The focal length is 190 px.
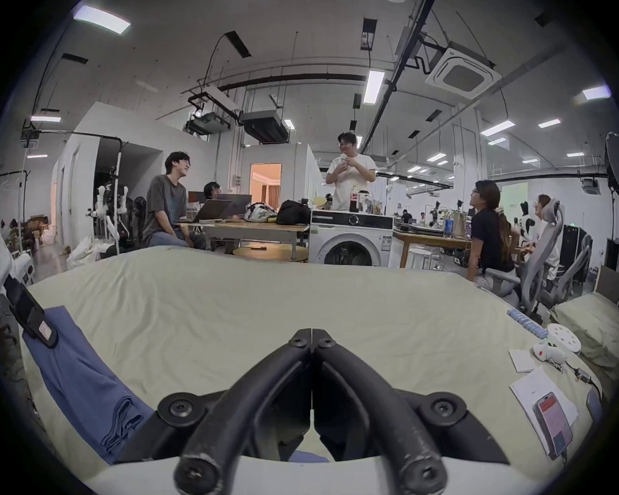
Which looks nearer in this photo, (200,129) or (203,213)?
(203,213)

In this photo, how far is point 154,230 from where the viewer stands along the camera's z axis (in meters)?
1.234

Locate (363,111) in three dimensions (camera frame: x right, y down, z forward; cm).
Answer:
(217.4, -546.3, 613.5)

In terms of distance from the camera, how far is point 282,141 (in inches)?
222.33

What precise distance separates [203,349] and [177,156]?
5.585ft

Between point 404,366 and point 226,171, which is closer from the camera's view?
point 404,366

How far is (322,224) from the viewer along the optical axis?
1.275 m

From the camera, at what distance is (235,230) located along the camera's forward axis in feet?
4.255

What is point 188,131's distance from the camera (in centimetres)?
428.2

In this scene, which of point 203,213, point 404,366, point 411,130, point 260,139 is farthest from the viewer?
point 411,130

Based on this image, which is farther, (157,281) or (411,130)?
(411,130)

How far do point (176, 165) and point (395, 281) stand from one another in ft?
6.076

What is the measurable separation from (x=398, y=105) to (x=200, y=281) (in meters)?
7.923

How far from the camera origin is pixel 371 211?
1324 mm

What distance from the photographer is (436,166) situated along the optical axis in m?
6.551

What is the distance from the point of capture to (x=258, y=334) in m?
0.375

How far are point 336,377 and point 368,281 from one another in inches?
29.28

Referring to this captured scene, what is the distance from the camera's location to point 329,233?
1.279 m

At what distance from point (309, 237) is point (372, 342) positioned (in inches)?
39.00

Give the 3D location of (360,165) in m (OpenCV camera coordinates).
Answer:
(0.493, -0.802, 1.691)

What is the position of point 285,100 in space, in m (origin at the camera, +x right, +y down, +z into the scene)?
(-0.899, -5.432, 5.584)

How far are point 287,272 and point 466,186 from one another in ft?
21.444

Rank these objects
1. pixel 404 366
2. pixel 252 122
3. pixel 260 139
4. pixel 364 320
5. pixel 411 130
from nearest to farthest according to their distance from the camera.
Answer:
pixel 404 366 → pixel 364 320 → pixel 252 122 → pixel 260 139 → pixel 411 130
